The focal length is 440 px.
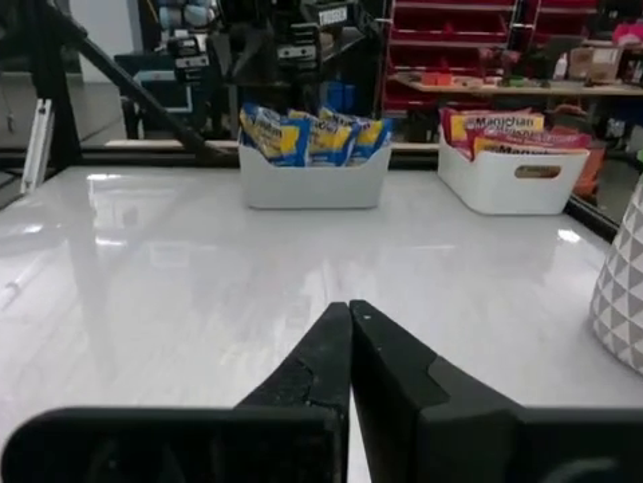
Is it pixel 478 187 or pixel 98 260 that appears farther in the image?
pixel 478 187

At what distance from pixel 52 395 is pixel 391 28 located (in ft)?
14.372

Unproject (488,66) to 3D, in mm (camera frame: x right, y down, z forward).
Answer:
(1182, -1243, 3120)

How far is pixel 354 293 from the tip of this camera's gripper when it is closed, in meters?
0.283

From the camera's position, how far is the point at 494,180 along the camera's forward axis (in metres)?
0.535

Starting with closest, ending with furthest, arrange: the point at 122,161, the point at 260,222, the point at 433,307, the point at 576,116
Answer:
the point at 433,307 → the point at 260,222 → the point at 122,161 → the point at 576,116

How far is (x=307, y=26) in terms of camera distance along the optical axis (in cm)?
49.8

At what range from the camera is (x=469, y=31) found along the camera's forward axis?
4.063 metres

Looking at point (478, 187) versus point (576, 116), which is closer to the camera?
point (478, 187)

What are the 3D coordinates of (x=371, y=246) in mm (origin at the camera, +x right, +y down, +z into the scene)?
(54, 5, 473)

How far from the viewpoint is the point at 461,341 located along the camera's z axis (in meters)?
0.336

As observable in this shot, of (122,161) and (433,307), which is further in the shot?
(122,161)

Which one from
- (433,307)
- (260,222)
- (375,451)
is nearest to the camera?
(375,451)

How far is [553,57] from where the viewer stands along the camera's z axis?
10.725ft

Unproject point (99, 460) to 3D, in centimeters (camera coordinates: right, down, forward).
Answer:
(-1.8, 1.8, 3.5)

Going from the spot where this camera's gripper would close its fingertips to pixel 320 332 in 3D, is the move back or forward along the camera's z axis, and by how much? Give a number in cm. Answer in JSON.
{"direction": "back", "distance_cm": 2.5}

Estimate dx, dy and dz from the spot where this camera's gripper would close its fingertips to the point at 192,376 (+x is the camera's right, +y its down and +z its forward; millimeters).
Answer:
(-93, 71, 177)

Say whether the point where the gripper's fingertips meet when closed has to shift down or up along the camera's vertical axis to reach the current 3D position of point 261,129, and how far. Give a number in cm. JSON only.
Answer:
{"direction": "up", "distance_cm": 15.0}

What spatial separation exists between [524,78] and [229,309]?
338.5cm

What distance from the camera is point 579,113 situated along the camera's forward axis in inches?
111.64

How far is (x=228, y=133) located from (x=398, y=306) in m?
2.610

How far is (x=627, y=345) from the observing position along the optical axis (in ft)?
1.020

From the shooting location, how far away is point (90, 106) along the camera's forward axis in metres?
4.190

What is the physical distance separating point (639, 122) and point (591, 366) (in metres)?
3.669

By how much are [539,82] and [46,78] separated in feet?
10.556

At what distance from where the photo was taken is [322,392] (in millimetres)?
61

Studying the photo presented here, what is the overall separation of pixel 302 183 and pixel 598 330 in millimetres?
336
